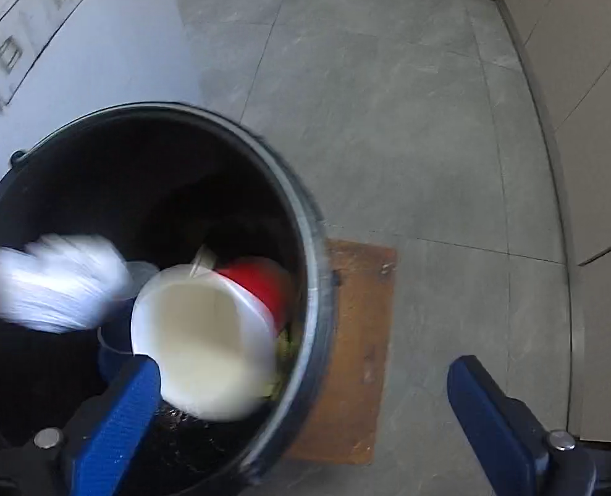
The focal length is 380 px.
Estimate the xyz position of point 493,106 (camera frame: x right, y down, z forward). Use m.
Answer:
(0.624, -0.473, 1.087)

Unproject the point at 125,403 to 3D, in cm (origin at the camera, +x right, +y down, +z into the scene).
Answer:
(-4.6, 4.0, 8.4)

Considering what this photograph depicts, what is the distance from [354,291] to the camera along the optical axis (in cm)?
42.0

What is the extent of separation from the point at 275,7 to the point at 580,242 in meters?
1.302

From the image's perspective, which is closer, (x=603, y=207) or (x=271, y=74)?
(x=603, y=207)

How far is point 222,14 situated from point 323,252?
1402mm

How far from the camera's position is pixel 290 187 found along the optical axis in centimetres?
18.9

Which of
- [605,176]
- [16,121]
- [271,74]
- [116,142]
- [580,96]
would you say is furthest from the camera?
[271,74]

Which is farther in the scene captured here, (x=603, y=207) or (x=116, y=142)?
(x=603, y=207)

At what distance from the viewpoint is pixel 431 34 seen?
1206mm

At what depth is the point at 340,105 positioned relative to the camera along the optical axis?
1.055 metres

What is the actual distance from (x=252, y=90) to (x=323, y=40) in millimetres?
338

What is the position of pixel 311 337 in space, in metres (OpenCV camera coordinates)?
(0.002, 0.039, 0.162)

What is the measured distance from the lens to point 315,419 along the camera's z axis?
37.2 cm

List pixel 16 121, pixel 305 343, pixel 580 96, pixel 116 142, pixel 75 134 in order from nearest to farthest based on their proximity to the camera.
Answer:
1. pixel 305 343
2. pixel 75 134
3. pixel 116 142
4. pixel 16 121
5. pixel 580 96

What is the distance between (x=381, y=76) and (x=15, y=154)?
3.678 ft

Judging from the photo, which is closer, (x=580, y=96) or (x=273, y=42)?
(x=580, y=96)

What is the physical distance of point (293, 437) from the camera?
151mm

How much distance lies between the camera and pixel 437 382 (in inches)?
31.15

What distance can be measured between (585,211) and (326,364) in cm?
97.2

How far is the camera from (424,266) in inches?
35.00

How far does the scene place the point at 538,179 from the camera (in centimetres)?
99.2

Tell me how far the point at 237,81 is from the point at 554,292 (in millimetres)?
1114
